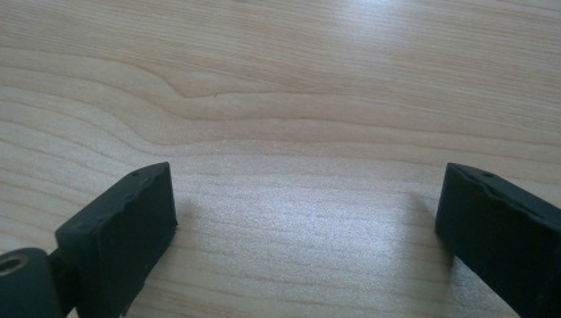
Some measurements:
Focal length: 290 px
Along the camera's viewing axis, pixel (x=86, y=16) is 14.9 centimetres out.
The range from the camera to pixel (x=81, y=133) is 11.8 centimetres.
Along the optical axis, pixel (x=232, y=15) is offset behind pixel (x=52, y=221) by 4.6 centimetres.
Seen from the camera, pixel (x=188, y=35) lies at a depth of 14.2 centimetres.
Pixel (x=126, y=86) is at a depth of 12.8 centimetres.
